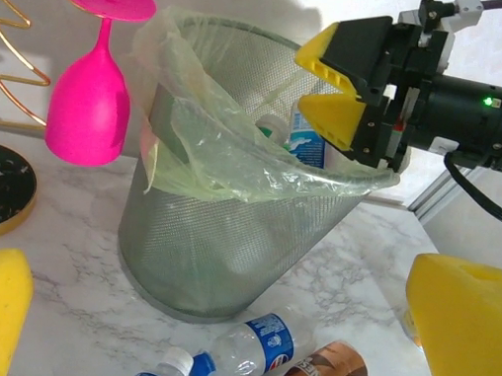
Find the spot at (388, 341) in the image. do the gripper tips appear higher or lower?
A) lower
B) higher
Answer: B) higher
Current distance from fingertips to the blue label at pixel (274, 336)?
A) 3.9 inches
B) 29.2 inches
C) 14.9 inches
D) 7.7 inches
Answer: C) 14.9 inches
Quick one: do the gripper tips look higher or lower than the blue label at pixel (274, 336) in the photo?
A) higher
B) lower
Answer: A) higher
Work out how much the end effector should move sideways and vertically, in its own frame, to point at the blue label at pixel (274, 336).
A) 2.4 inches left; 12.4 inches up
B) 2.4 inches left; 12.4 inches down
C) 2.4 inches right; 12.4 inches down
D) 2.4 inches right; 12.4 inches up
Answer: C) 2.4 inches right; 12.4 inches down
